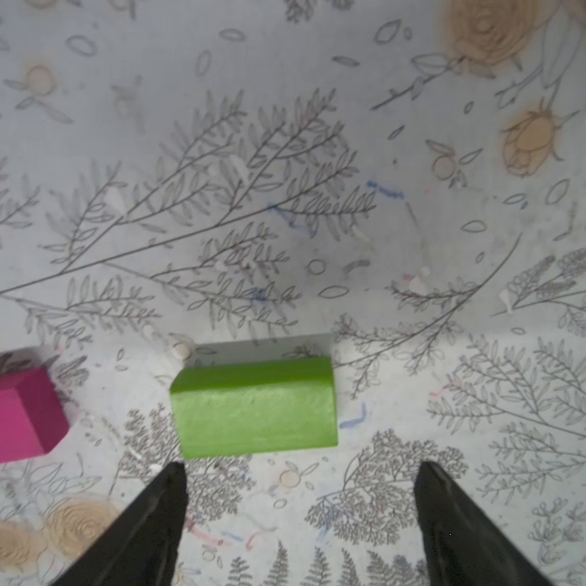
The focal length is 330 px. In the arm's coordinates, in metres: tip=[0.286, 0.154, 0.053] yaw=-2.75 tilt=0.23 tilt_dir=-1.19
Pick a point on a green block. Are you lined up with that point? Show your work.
Green block: pixel (264, 406)
Spot straight below the gripper: (303, 420)
Error right in the picture: about -0.014 m
Error up in the picture: about 0.006 m
Picture right, in the arm's axes = (cos(yaw), sin(yaw)) = (cos(-2.75), sin(-2.75)) = (-0.924, -0.382)
Picture up, in the arm's axes = (-sin(yaw), cos(yaw)) = (0.382, -0.924)
Move = error right * picture right + error up * picture up = -0.014 * (-0.924, -0.382) + 0.006 * (0.382, -0.924) = (0.015, 0.000) m
Target = tip + move = (0.286, 0.154) + (0.015, 0.000) = (0.301, 0.154) m
Length of the move = sqrt(0.015^2 + 0.000^2) = 0.015 m
Lined up (within 0.02 m)? 0.015 < 0.02, so yes
